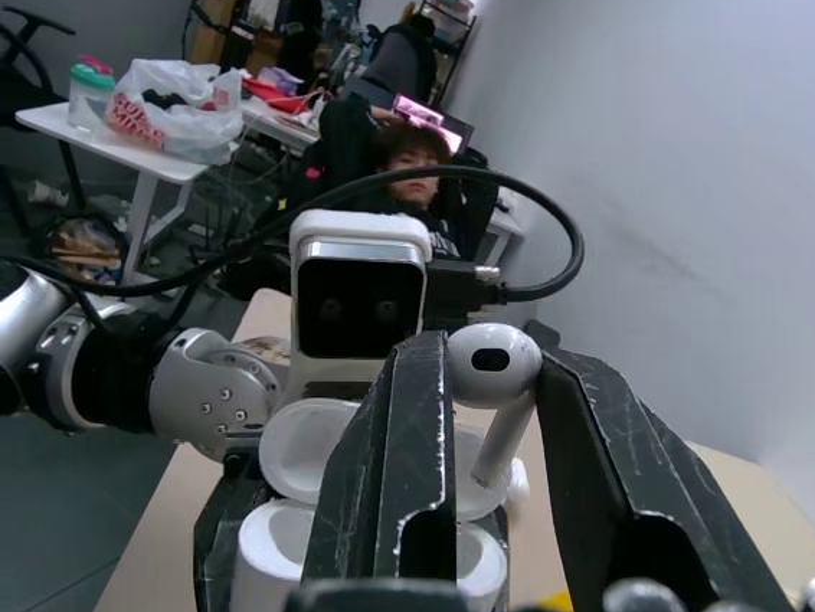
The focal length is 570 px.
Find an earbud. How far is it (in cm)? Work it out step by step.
Position in the image: (494, 360)
Edges: (494, 324), (494, 406)
Apparent span = 406 - 324 = 82 px
Actual span: about 1.4 cm
Depth = focal length * actual span / apparent span = 570 * 1.4 / 82 = 9.7 cm
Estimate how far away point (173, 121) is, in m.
1.371
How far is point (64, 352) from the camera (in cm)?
26.9
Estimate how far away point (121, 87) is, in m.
1.305
